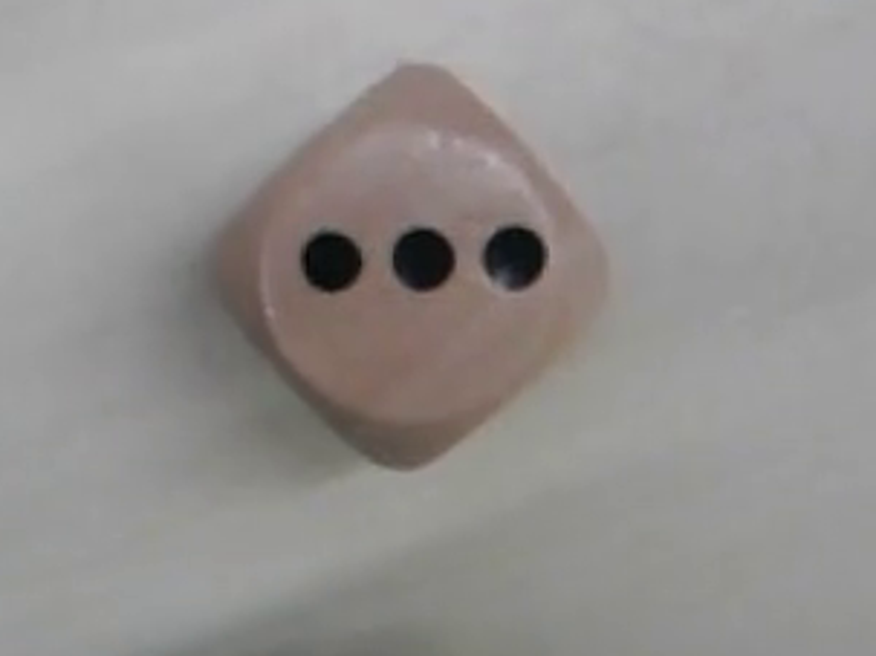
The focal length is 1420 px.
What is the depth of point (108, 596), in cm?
15.4
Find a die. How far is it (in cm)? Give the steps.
Location: (414, 264)
Edges: (291, 378), (534, 156)
Size in pixels = √((534 − 291)² + (378 − 156)²) = 329 px
Real size ≈ 3.0 cm
Depth = focal length × real size ÷ size in pixels = 1420 × 3.0 ÷ 329 = 12.9 cm
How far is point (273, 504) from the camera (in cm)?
15.4
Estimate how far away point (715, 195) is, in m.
0.15
